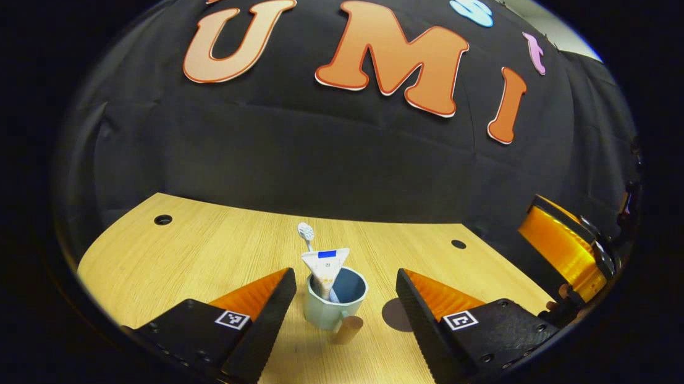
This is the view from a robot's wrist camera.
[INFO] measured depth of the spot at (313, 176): 50.6 centimetres
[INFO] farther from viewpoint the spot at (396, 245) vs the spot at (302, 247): the spot at (396, 245)
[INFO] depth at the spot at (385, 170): 51.7 centimetres
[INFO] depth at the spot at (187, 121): 38.7 centimetres
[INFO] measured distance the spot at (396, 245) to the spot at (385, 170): 22.9 centimetres
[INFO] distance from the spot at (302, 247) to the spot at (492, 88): 74.3 centimetres
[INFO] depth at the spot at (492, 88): 39.1 centimetres
